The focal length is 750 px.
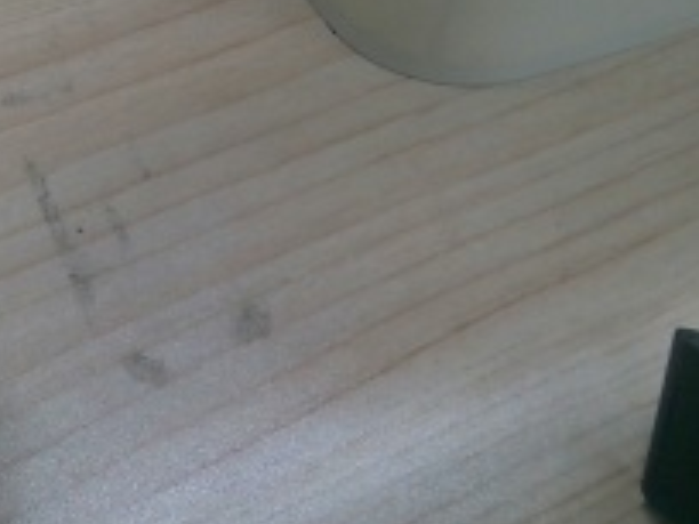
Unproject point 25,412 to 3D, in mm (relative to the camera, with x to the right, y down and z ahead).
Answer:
(-50, 23, 107)

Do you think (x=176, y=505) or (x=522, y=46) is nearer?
(x=176, y=505)

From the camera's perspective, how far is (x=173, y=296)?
0.400ft

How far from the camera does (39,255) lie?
4.76 inches

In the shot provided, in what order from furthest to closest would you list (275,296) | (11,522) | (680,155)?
1. (680,155)
2. (275,296)
3. (11,522)

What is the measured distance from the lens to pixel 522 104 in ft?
0.51

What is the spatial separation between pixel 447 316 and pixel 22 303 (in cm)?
7.1

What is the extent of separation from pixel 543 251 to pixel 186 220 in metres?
0.06

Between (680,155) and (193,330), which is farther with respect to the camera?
(680,155)

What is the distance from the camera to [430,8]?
0.14m

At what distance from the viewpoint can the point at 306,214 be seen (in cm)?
13.4

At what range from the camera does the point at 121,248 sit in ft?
0.41

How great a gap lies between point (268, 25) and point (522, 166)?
0.06m

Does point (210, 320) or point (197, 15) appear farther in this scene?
point (197, 15)

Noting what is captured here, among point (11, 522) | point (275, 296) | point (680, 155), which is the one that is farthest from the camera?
point (680, 155)

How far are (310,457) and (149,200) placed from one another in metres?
0.05

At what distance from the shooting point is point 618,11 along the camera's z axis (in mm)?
154

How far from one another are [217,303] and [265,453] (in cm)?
2.6

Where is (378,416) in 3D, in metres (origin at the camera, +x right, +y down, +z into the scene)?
(0.004, 0.024, 0.118)

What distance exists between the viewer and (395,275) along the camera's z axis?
0.429 feet

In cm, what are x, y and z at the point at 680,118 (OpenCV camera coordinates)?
(6.2, -2.7, 15.9)

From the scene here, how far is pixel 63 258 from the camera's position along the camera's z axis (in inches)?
4.78

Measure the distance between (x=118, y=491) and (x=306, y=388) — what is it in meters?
0.03
